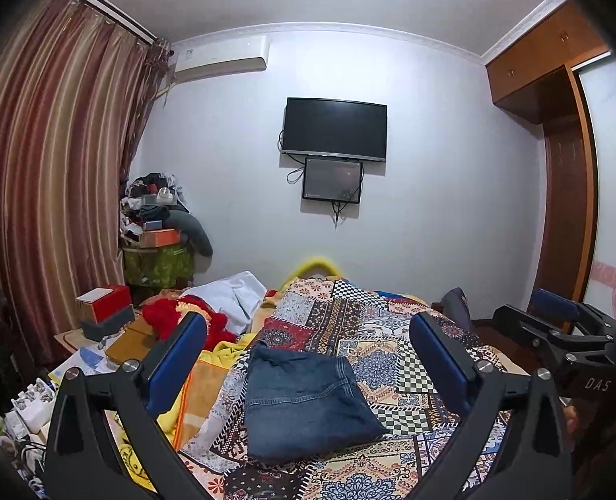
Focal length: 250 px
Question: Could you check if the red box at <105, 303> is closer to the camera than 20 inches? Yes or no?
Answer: No.

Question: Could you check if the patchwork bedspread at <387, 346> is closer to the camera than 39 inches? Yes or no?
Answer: Yes.

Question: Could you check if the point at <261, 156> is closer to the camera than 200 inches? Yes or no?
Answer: Yes.

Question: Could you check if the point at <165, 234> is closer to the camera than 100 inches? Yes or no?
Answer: Yes.

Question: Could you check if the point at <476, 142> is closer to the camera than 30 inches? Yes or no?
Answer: No.

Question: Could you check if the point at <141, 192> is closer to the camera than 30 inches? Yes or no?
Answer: No.

